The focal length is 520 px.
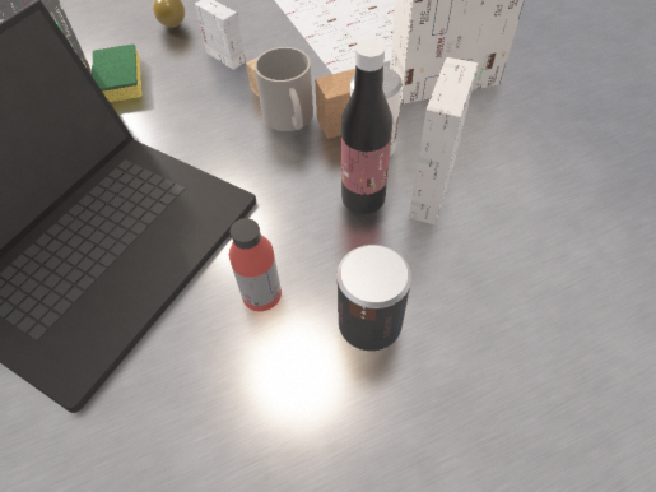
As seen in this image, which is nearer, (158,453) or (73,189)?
(158,453)

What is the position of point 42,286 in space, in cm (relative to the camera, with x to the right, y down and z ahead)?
(-34.7, 4.9, 63.3)

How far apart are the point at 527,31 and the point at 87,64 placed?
76.6cm

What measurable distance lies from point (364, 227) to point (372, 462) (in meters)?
0.29

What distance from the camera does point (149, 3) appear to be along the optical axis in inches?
39.92

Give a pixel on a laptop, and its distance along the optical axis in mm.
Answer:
(51, 210), 700 mm

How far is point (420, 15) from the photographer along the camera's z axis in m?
0.71

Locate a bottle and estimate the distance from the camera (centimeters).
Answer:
[254,265], 54.3 centimeters

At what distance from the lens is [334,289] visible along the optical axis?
634 millimetres

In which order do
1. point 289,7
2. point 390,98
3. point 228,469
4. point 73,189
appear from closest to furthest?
point 228,469, point 390,98, point 73,189, point 289,7

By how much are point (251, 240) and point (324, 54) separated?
509mm

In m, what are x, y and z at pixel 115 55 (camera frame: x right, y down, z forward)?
(-0.354, -0.317, 0.871)

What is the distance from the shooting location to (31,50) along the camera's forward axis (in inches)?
25.21

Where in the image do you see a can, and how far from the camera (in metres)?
(372, 296), 0.502 metres

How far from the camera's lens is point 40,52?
0.65m

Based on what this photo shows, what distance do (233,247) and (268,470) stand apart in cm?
22.6

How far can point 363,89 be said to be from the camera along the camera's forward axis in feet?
1.82

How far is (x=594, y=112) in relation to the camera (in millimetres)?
802

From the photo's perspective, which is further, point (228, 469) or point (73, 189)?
point (73, 189)

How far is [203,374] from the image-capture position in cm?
57.7
